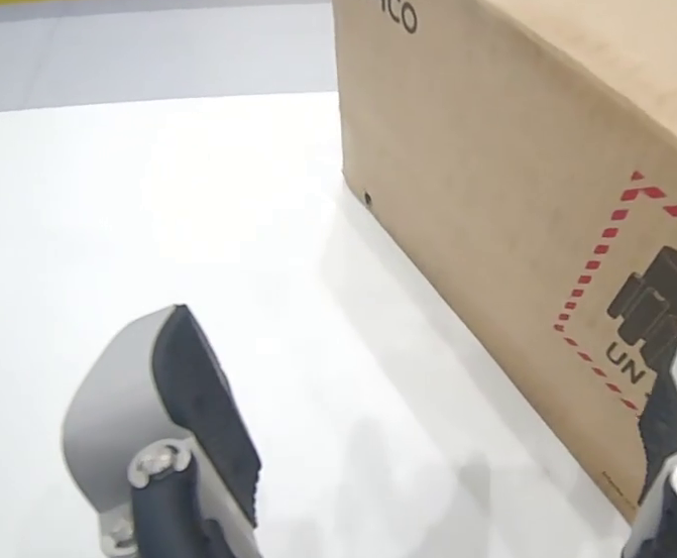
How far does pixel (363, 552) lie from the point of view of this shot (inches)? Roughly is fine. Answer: 8 in
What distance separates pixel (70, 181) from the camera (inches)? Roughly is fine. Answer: 14 in
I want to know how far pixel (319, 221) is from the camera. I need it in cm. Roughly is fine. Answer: 33 cm
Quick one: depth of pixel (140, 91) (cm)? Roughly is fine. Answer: 155 cm
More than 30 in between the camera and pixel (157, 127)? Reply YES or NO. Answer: NO
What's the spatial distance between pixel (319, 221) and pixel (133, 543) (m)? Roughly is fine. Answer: 0.26 m
